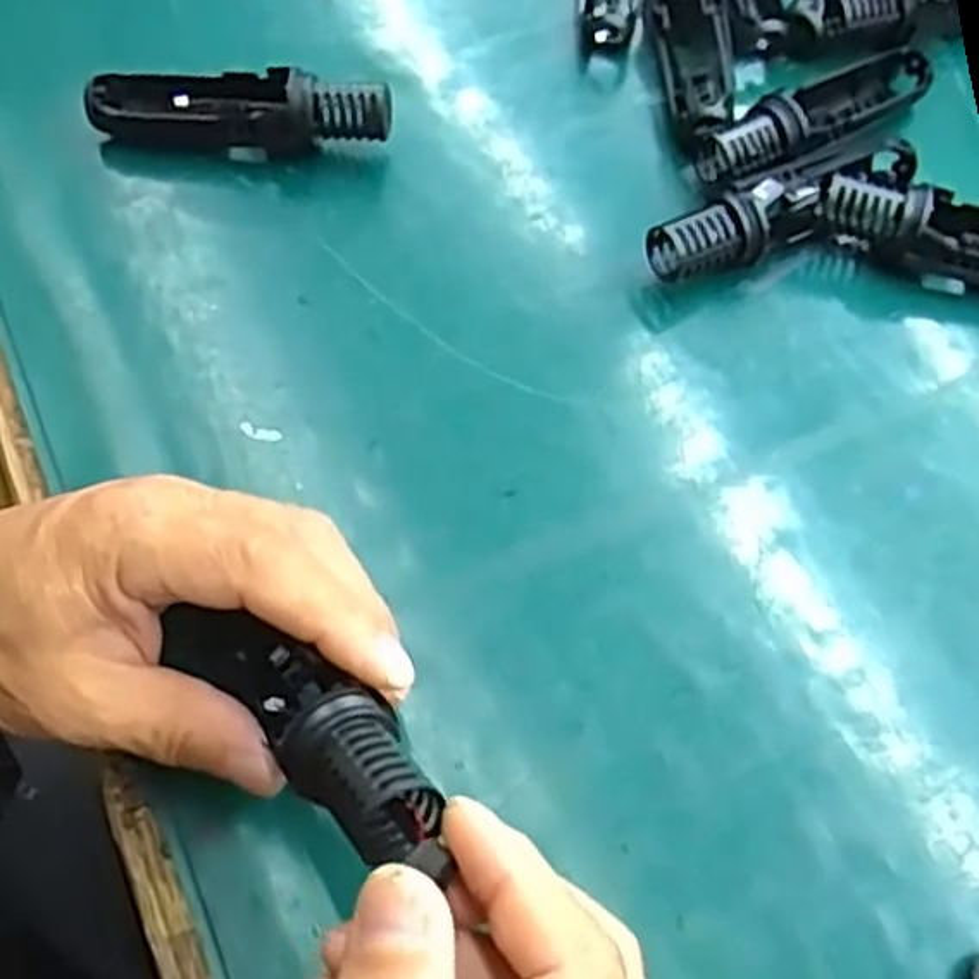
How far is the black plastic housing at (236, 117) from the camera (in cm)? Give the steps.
Opposite edges: (86, 112), (391, 112)
Actual size ≈ 12.6 cm
Size in the image = 391 − 86 = 305 px
Focal length ≈ 1030 px
Distance from the camera = focal length × actual size ÷ size in the image = 1030 × 12.6 ÷ 305 = 42.6 cm
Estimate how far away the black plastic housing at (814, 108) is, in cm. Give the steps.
Opposite edges: (695, 171), (930, 65)
Actual size ≈ 11.0 cm
Size in the image = √((930 − 695)² + (171 − 65)²) = 258 px
Distance from the camera = focal length × actual size ÷ size in the image = 1030 × 11.0 ÷ 258 = 43.9 cm
